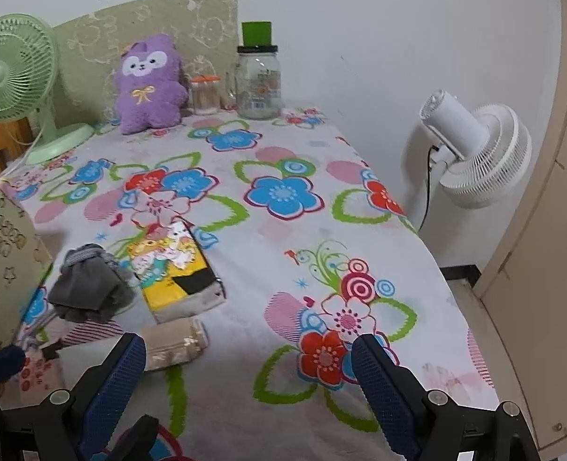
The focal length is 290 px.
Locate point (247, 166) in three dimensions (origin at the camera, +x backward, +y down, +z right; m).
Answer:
(-0.354, -0.080, -0.044)

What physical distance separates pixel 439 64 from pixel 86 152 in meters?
0.85

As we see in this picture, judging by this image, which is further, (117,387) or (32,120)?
(32,120)

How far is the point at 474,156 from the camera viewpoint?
54.3 cm

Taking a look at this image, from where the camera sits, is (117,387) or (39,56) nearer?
(117,387)

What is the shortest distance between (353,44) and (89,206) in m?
0.63

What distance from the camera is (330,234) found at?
0.26 m

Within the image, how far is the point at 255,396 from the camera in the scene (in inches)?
5.64

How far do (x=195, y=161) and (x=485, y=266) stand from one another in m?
1.34

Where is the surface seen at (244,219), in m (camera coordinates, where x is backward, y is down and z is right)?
(-0.269, -0.011, -0.036)

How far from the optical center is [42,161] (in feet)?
1.36

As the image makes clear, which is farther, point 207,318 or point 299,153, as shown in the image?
point 299,153

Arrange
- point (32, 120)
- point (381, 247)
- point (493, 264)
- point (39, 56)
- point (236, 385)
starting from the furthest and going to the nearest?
point (493, 264)
point (32, 120)
point (39, 56)
point (381, 247)
point (236, 385)

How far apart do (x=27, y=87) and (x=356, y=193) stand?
55.6 cm

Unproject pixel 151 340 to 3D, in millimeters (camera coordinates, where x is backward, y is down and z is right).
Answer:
(-149, 65, -77)

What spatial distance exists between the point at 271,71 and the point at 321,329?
1.473 ft

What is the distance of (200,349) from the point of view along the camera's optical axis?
158 millimetres

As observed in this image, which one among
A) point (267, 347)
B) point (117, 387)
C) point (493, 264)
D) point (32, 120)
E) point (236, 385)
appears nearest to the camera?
point (117, 387)

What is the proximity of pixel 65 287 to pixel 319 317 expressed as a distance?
0.584ft

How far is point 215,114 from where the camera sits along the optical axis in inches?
21.27

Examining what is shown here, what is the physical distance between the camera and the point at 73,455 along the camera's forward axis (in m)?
0.04

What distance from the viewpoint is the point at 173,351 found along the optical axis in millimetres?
148

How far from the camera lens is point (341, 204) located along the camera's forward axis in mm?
297
